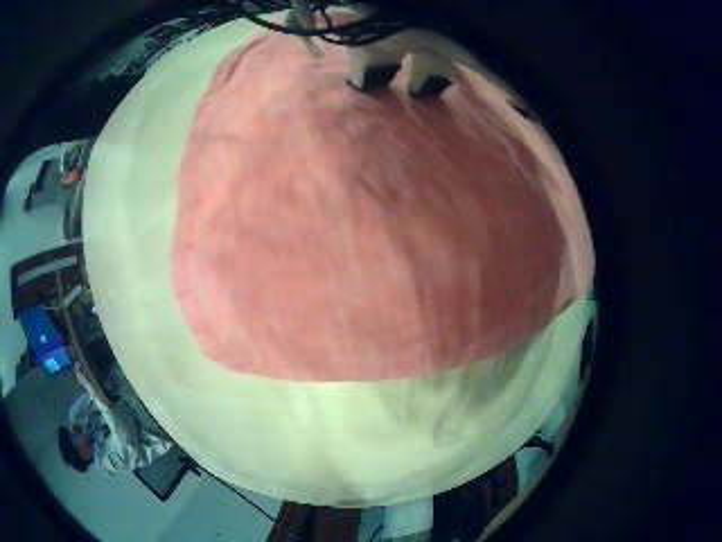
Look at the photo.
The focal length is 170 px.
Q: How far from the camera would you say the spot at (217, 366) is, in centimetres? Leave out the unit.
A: 8.8
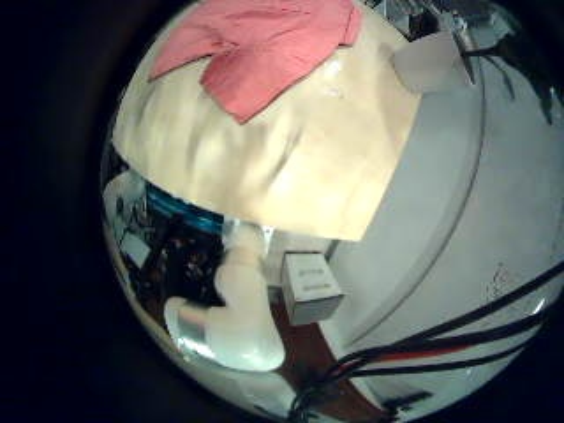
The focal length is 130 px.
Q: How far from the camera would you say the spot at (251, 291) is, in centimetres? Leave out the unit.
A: 13.0
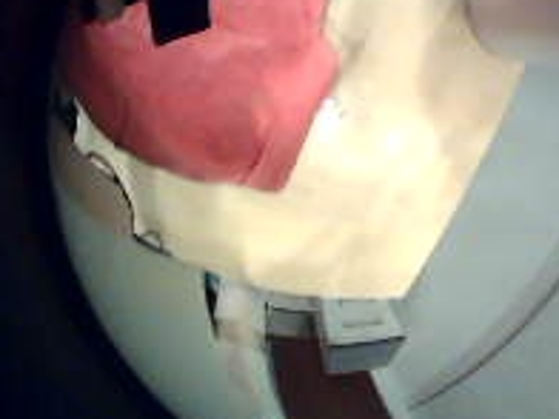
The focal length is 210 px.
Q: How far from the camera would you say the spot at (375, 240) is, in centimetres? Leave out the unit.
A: 36.7
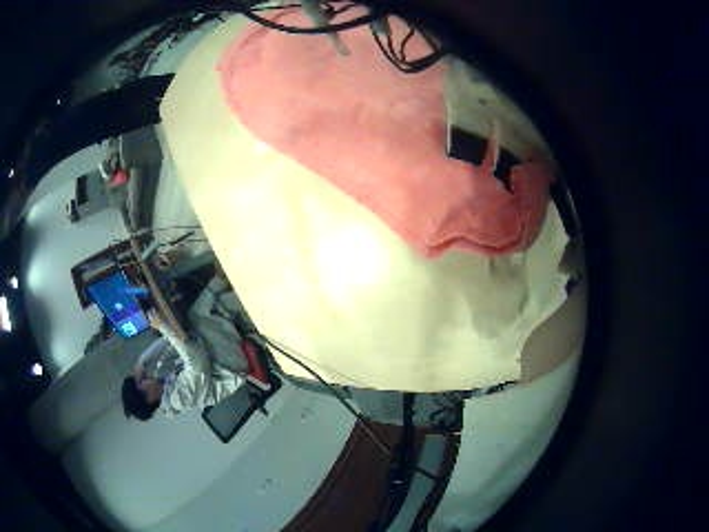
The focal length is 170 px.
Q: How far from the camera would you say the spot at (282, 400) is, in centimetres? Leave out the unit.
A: 176.6
